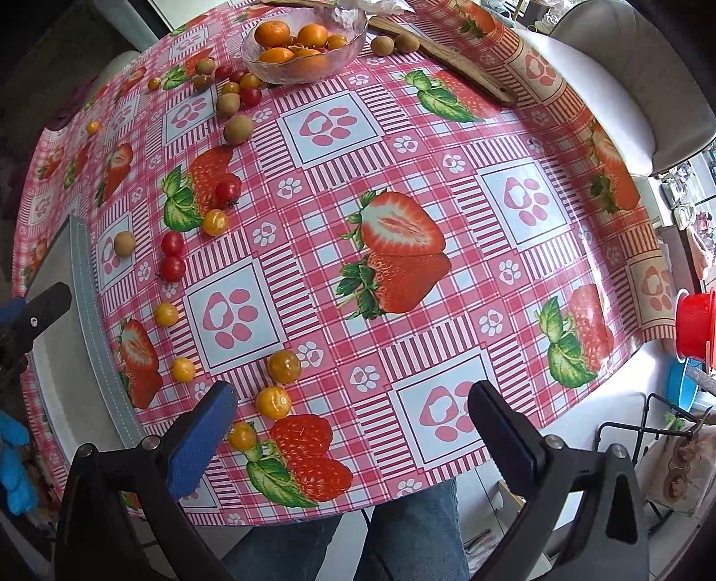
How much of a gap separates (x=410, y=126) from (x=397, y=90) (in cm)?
4.8

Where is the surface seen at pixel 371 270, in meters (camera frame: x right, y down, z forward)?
(0.014, -0.024, 0.188)

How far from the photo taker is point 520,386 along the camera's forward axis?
17.2 cm

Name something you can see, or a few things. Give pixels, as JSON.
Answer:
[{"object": "red container", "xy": [696, 326]}]

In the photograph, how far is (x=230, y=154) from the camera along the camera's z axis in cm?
20.4

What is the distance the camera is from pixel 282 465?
184 millimetres

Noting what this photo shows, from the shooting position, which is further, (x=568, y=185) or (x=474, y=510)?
(x=474, y=510)

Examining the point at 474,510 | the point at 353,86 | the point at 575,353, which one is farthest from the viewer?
the point at 474,510

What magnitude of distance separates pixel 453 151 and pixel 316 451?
0.257 m

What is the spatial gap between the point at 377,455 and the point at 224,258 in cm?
19.0

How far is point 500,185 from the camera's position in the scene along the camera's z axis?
0.183 meters

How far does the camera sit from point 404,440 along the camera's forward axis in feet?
0.583

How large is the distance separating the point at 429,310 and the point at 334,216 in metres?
0.095

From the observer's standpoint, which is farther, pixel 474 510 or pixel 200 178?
pixel 474 510

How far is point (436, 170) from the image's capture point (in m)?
0.188

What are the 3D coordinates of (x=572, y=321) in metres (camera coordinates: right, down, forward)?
(0.179, 0.013, 0.170)

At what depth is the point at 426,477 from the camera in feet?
0.558

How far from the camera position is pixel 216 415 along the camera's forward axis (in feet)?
0.285
